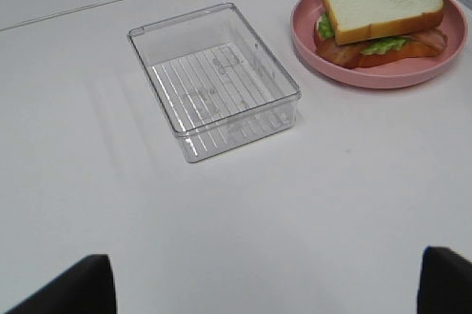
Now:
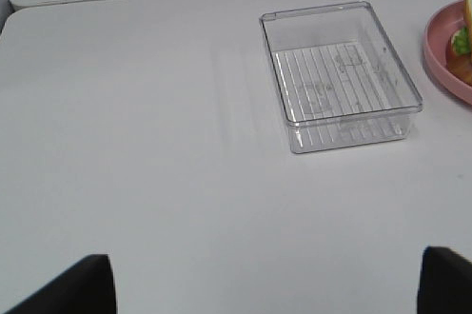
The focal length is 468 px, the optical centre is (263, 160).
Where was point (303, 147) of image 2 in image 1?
[198, 155]
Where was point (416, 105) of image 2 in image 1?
[295, 93]
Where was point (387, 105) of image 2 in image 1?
[270, 97]
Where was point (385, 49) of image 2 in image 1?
[257, 45]
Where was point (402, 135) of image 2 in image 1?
[289, 124]
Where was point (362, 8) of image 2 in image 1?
[227, 9]
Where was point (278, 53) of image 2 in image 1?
[155, 67]
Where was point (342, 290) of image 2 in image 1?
[261, 285]
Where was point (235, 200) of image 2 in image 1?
[139, 223]
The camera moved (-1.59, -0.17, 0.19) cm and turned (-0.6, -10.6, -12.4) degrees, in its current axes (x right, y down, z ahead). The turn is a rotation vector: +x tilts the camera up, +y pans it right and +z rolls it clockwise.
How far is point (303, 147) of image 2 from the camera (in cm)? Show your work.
Match in image 1: (198, 155)
Lens distortion: small
Corrected for the turn = (198, 155) rotated by (0.6, 10.6, 12.4) degrees = (287, 146)
Disparity in x = 287 - 303 = -16 px
Pixels from centre = 287 - 263 = 24 px
Depth = (focal length · move right - pixels from centre · move ahead) / disparity = (468 · (-1.59) - 24 · 0.19) / (-16) = (-744.12 - 4.56) / (-16) = -748.68 / (-16) = 46.8 cm
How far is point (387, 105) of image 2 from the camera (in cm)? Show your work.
Match in image 1: (270, 97)
Lens distortion: small
Corrected for the turn = (270, 97) rotated by (0.6, 10.6, 12.4) degrees = (372, 103)
Disparity in x = 372 - 387 = -15 px
Pixels from centre = 372 - 263 = 109 px
Depth = (focal length · move right - pixels from centre · move ahead) / disparity = (468 · (-1.59) - 109 · 0.19) / (-15) = (-744.12 - 20.71) / (-15) = -764.83 / (-15) = 51.0 cm
